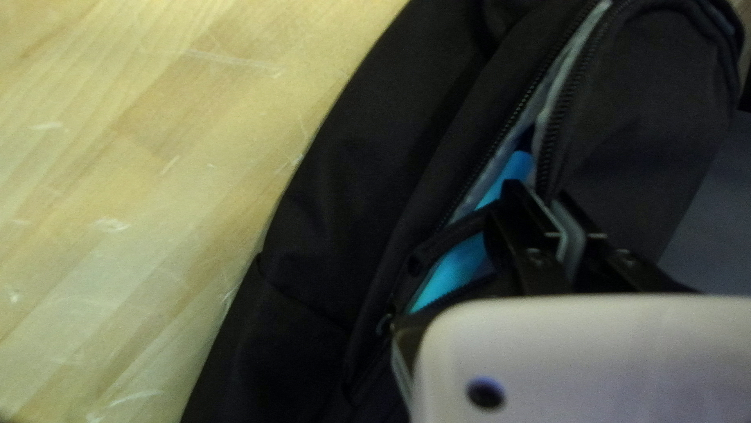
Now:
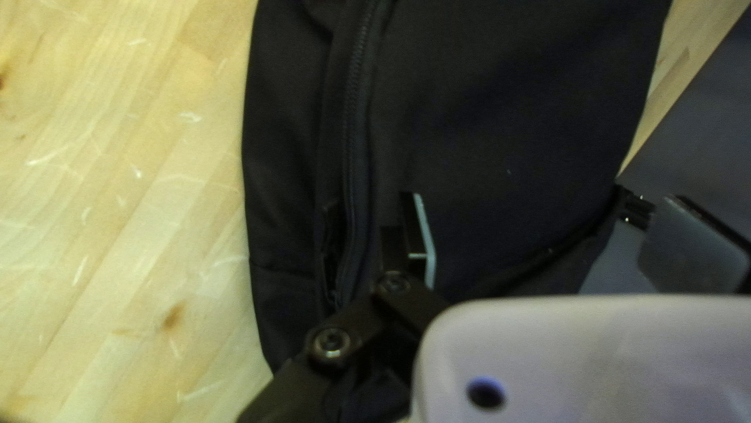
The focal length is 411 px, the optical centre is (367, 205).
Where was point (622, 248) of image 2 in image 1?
hidden
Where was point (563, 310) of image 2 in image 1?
on the gripper
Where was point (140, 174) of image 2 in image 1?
[17, 297]
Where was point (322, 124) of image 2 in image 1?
moved
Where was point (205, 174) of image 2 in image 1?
[120, 295]
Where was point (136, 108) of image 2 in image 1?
[28, 211]
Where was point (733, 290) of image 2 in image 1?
on the gripper
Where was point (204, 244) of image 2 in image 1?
[101, 381]
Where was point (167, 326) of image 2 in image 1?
out of view
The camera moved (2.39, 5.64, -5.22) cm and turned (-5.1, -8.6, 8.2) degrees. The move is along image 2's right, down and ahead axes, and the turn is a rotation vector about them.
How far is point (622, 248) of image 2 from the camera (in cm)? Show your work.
In image 1: hidden, so can't triangulate
Estimated depth ≈ 68.1 cm
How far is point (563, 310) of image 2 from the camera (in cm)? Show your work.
In image 1: it moves with the camera, so can't triangulate
Estimated depth ≈ 8.7 cm
